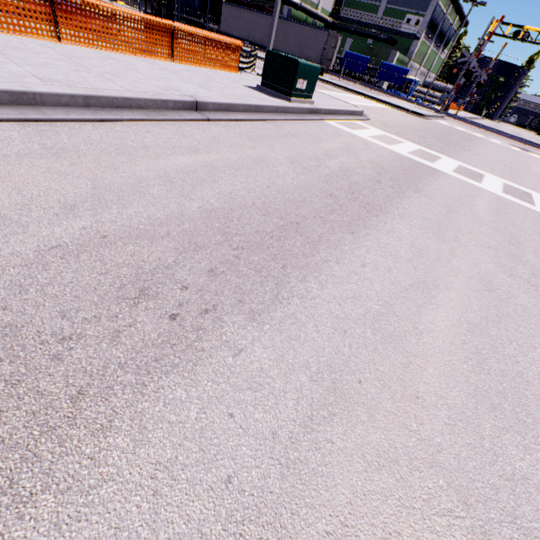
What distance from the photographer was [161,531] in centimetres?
108

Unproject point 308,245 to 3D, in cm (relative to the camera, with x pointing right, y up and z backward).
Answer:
(42, 26, -295)

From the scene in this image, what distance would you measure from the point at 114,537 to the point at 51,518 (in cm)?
25

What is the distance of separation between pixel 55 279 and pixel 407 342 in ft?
8.75

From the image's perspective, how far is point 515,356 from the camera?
7.87ft

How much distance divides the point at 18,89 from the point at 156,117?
1.84 metres

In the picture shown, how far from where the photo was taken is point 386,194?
4.91 meters

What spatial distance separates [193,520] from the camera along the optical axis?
44.1 inches

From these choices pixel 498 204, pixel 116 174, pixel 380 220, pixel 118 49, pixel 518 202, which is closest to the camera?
pixel 116 174

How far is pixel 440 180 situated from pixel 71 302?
7.91 meters

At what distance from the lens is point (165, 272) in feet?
7.00

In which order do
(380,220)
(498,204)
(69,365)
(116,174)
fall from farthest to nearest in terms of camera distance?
(498,204) > (380,220) > (116,174) > (69,365)

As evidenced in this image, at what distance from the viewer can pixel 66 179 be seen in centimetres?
278

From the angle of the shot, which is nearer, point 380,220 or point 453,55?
point 380,220

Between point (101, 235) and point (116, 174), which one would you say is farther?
point (116, 174)

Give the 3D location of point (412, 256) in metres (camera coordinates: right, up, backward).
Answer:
(1.76, 0.16, -3.34)

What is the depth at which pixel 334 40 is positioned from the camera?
2619 centimetres

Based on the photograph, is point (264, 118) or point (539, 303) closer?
point (539, 303)

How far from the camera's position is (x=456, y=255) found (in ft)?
12.1

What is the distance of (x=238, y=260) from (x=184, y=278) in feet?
1.74

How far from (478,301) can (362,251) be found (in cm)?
133

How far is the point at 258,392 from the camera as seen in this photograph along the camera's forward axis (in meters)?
1.59

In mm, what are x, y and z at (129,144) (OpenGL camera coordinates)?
(-1987, 1772, -3818)
